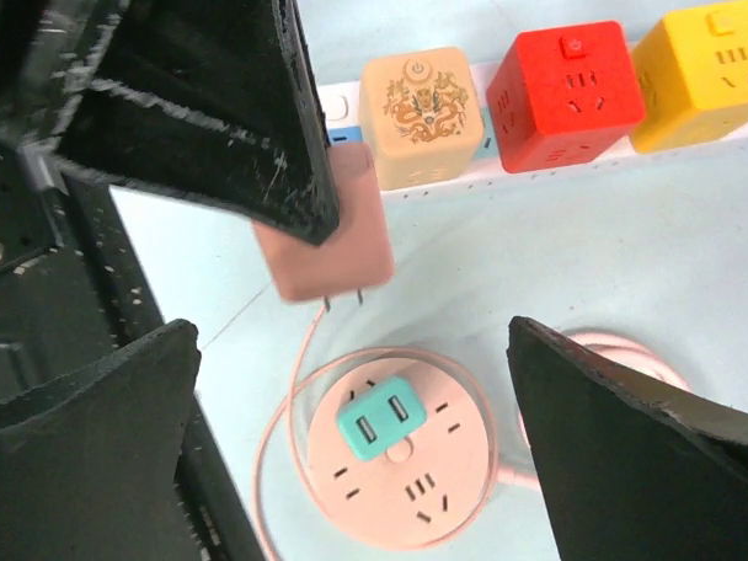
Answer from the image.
(1) If you moved straight from the lens to each object at the same pace, which trip, to the pink charger plug located at (343, 266) or the socket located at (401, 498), would be quicker?
a. the socket
b. the pink charger plug
Solution: b
(2) If the gripper always grabs whichever remaining object is closest to the camera, would it grab the pink charger plug located at (343, 266) later than the socket?
a. no
b. yes
Solution: a
